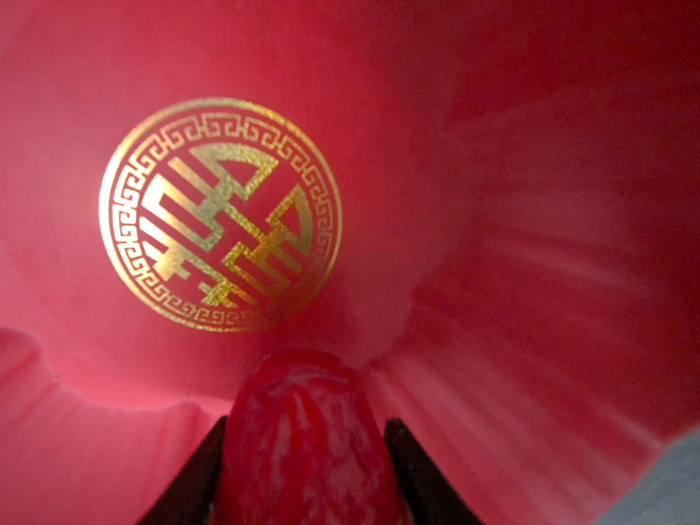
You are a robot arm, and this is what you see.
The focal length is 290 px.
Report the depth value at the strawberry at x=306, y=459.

6.2 cm.

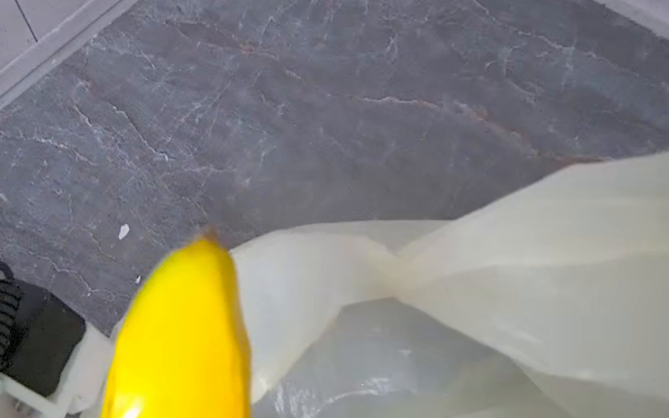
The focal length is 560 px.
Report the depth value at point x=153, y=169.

35.9 cm.

